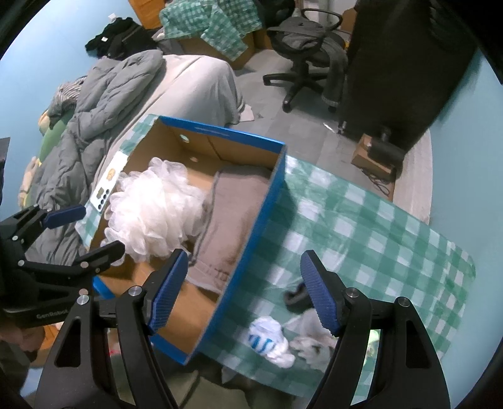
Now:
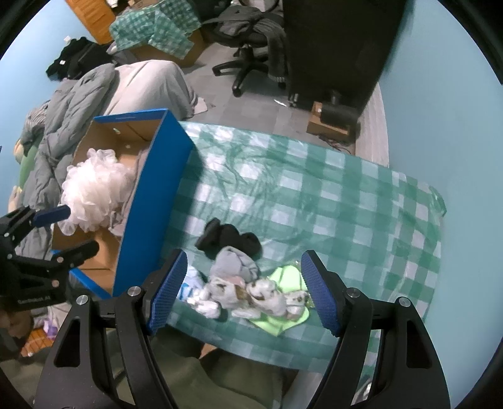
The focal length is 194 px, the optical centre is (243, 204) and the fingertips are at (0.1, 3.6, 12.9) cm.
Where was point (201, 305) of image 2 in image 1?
[280, 358]
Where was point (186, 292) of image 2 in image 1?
[269, 347]
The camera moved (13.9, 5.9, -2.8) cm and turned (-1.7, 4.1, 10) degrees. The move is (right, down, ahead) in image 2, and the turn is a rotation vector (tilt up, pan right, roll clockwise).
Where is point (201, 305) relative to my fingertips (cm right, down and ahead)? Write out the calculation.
In image 1: (280, 358)
Lens distortion: too large to triangulate
Estimated depth ≈ 25.4 cm
Right of the camera ≈ -6.1 cm
Down from the camera ≈ 15.0 cm
From the fingertips = (right, down, depth) - fingertips = (-6.1, 15.0, 25.4) - (0.1, 3.6, 12.9) = (-6.2, 11.4, 12.5) cm
If I closed now, would that point be between the fingertips? no
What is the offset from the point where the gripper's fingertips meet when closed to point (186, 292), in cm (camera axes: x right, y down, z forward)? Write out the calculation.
In image 1: (269, 347)
Lens distortion: too large to triangulate
Estimated depth ≈ 25.6 cm
Right of the camera ≈ -8.3 cm
Down from the camera ≈ 13.0 cm
From the fingertips = (right, down, depth) - fingertips = (-8.3, 13.0, 25.6) - (0.1, 3.6, 12.9) = (-8.4, 9.4, 12.7) cm
If I closed now, would that point be between the fingertips? no
